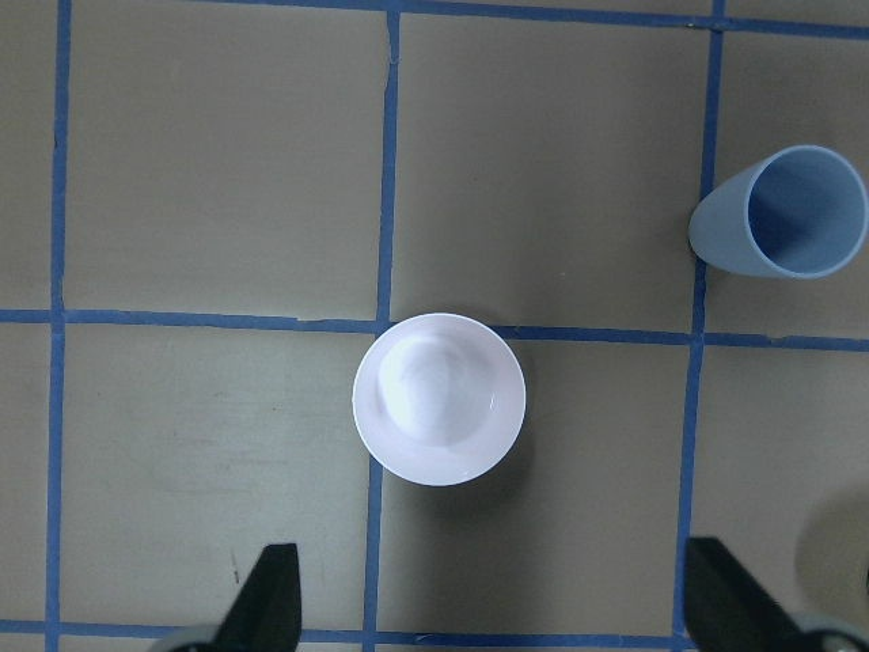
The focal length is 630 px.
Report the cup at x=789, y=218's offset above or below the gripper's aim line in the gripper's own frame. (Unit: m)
Up 0.102 m.

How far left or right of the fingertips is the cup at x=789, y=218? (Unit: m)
Right 0.231 m.

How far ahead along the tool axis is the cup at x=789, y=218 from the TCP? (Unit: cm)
29.5 cm.

